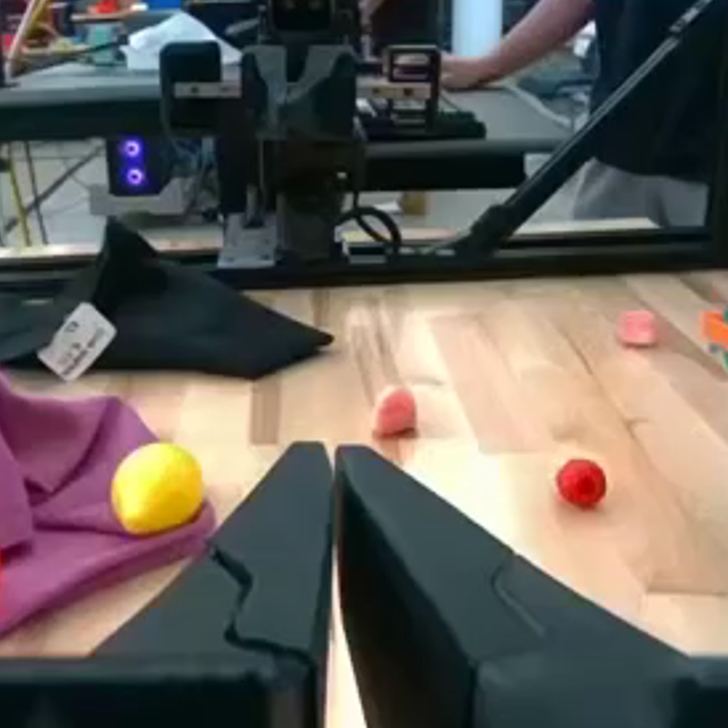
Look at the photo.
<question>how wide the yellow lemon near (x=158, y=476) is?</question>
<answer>Roughly 1.6 inches</answer>
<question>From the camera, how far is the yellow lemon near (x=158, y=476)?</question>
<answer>Roughly 16.0 inches</answer>
